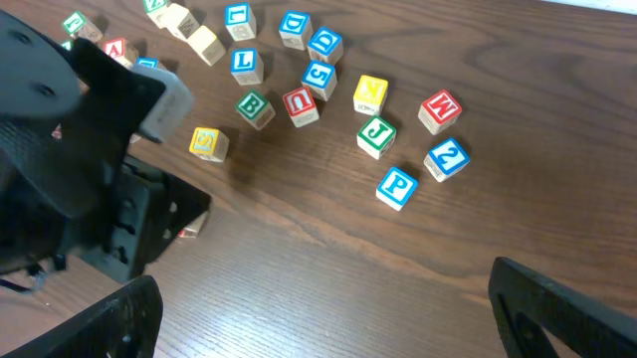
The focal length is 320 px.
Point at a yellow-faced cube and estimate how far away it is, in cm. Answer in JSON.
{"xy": [209, 144], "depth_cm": 36.1}
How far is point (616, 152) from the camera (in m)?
0.32
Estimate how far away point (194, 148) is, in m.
0.36
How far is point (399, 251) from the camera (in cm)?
32.9
